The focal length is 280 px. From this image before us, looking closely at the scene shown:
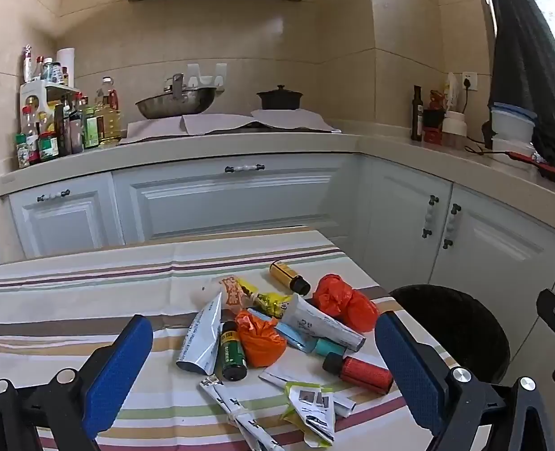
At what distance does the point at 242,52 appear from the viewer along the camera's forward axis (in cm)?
115.8

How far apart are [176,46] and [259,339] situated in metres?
1.336

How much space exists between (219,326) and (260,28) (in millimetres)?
1404

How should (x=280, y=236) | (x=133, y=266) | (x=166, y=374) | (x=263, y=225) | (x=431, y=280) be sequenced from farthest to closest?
(x=263, y=225)
(x=431, y=280)
(x=280, y=236)
(x=133, y=266)
(x=166, y=374)

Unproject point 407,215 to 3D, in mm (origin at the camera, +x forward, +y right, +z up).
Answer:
(755, 386, 33)

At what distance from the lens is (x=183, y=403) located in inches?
7.85

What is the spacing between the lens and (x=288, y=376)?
237 millimetres

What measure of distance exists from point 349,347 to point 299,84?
1359 millimetres

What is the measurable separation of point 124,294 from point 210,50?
121.6 centimetres

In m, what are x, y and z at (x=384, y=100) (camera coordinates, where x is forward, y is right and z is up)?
(0.949, 0.424, 0.496)

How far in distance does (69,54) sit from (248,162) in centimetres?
97.4

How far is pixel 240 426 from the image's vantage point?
175 mm

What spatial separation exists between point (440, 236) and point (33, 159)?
1.216 meters

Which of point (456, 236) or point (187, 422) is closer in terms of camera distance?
point (187, 422)

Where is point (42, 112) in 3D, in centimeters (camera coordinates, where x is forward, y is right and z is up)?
(64.0, -81.4, 41.7)

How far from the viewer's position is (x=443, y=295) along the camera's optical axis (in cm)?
47.5

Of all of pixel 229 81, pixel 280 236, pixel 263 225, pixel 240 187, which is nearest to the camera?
pixel 280 236

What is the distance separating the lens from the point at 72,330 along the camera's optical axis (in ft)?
0.859

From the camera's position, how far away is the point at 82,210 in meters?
0.667

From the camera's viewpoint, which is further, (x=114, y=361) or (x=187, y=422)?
(x=187, y=422)

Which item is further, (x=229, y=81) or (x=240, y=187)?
(x=229, y=81)

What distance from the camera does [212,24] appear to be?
1.055 meters

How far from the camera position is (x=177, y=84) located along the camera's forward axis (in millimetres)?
685
